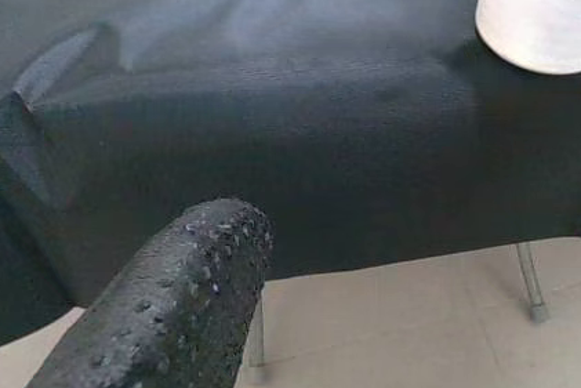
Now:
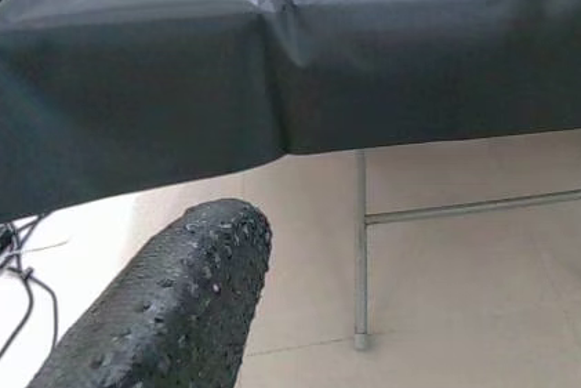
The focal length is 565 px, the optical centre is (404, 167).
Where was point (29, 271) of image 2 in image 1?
out of view
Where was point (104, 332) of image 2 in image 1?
on the gripper
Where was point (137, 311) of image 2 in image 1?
on the gripper
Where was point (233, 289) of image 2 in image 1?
on the gripper
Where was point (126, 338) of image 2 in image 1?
on the gripper
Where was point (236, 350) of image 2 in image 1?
on the gripper
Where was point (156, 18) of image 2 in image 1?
out of view
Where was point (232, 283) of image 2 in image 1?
on the gripper
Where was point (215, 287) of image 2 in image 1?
on the gripper
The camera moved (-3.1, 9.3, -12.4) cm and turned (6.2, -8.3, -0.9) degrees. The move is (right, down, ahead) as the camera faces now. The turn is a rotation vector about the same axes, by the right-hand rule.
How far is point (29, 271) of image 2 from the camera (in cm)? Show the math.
Match in image 1: out of view, so can't triangulate
Depth by eye: about 98.3 cm
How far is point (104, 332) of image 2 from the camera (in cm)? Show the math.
Match in image 1: it moves with the camera, so can't triangulate
Depth by eye: about 6.0 cm
